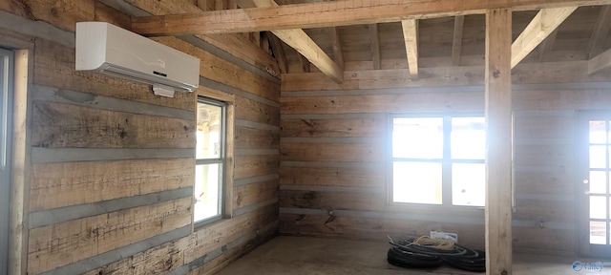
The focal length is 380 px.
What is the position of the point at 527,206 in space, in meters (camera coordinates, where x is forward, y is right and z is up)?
(4.71, 2.78, -0.87)

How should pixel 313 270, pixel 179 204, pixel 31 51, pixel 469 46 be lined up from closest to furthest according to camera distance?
pixel 31 51, pixel 179 204, pixel 313 270, pixel 469 46

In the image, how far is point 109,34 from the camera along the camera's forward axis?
84.0 inches

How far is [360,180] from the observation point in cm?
524

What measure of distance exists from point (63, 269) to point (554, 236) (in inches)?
201

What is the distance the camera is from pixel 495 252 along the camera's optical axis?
1.99 m

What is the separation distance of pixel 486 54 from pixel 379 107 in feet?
10.2

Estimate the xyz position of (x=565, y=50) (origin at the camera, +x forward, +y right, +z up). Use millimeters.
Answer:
(4660, 3216, 1080)

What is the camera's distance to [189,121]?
337cm

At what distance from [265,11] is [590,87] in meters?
4.29

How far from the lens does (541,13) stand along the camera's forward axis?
2730 millimetres

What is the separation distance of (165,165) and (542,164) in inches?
173

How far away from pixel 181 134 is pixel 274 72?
7.51 feet

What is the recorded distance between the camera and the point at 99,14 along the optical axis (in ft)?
8.08

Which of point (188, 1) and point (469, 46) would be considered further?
point (469, 46)

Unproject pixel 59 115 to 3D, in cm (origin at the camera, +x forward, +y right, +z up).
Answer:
(217, -142, 13)

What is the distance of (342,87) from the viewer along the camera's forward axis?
17.5 ft

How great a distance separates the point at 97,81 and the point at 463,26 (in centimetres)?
400

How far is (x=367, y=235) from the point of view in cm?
521

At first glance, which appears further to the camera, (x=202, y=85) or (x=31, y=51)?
(x=202, y=85)

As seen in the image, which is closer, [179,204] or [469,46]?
[179,204]

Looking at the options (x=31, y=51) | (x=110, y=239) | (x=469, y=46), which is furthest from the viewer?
(x=469, y=46)

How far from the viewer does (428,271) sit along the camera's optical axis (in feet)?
13.1
